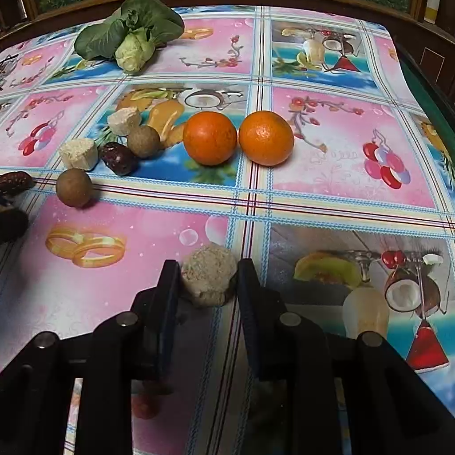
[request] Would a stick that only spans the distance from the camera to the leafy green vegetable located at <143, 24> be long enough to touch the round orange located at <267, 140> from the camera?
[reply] yes
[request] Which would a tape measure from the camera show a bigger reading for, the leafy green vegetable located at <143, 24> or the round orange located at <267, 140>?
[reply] the leafy green vegetable
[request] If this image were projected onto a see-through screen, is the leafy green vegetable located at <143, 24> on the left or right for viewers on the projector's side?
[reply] left
